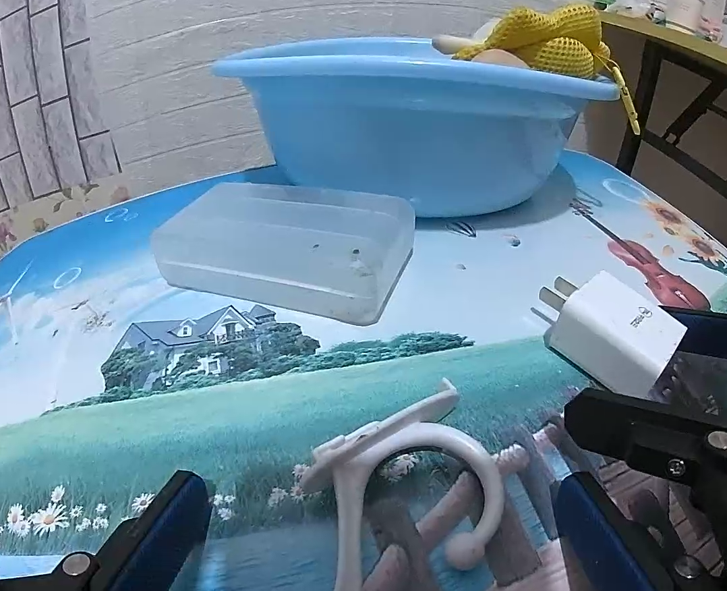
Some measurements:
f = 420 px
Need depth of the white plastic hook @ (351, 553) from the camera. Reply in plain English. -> It's roughly 92 millimetres from the lens.
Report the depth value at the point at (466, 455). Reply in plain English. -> Maybe 112 millimetres.
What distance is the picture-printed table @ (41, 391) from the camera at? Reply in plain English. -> Roughly 142 millimetres from the viewpoint.
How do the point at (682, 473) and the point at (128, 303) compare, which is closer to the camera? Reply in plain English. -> The point at (682, 473) is closest.
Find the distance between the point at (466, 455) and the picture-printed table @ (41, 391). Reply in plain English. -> Somewhere around 180 millimetres.
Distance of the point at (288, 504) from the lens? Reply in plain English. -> It's 107 millimetres away.
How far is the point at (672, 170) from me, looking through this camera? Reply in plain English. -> It's about 749 millimetres away.
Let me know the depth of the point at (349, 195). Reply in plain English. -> Looks like 190 millimetres.
